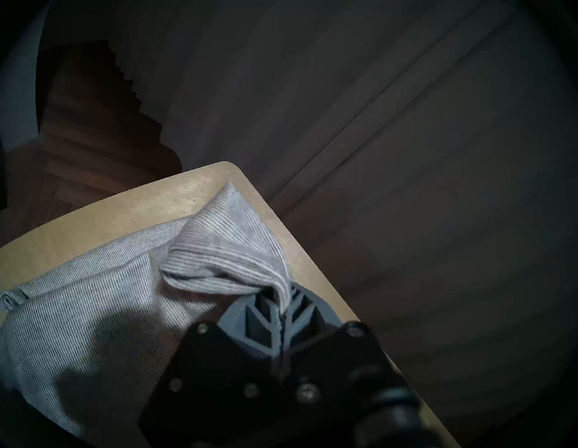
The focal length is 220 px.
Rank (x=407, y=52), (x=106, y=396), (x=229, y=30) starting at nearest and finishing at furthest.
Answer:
(x=106, y=396), (x=407, y=52), (x=229, y=30)

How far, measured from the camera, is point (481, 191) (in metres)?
0.54

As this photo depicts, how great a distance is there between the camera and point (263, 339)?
86 millimetres

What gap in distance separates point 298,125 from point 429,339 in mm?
990

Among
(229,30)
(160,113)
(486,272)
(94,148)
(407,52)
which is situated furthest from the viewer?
(160,113)

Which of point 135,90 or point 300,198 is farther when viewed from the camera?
point 135,90

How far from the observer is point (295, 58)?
2.097ft

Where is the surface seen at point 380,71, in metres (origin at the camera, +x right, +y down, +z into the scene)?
(0.264, -0.414, 0.545)

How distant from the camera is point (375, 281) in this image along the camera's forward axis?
2.785 feet

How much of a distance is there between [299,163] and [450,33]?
23.15 inches

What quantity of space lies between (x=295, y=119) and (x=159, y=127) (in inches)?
36.49

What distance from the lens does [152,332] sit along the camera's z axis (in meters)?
0.14

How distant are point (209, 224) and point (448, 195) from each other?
70.8cm

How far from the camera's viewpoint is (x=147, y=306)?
5.63 inches

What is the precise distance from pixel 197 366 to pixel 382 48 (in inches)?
29.20

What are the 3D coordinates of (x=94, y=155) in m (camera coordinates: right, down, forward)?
(-0.889, -0.314, 0.896)

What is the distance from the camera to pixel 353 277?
2.942 ft

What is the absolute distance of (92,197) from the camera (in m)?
0.82

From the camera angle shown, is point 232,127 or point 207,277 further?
point 232,127

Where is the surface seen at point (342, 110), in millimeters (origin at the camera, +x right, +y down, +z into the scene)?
(178, -341, 644)

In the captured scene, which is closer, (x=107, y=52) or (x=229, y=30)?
(x=229, y=30)

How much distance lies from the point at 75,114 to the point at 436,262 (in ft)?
5.73

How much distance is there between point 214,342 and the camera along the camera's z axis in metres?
0.07
